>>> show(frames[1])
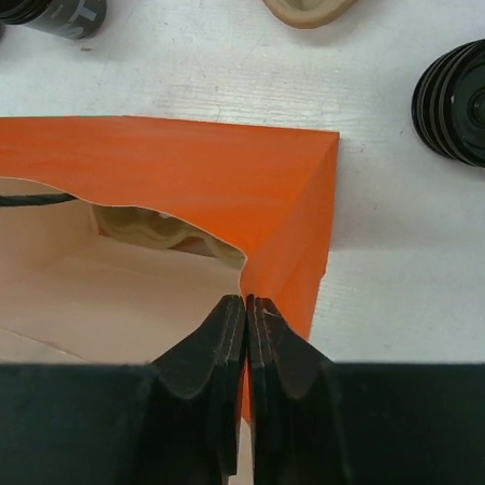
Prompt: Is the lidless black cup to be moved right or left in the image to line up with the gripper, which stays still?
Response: right

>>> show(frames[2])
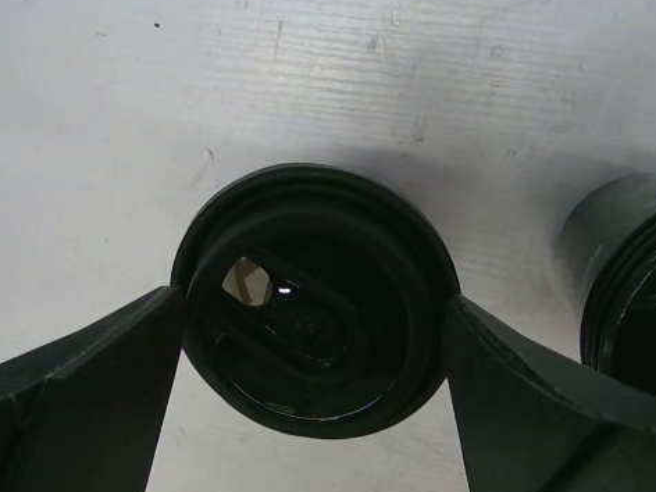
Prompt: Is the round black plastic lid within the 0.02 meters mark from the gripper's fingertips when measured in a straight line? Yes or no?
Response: Yes.

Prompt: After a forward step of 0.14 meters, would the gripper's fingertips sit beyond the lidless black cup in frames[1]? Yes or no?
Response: No.

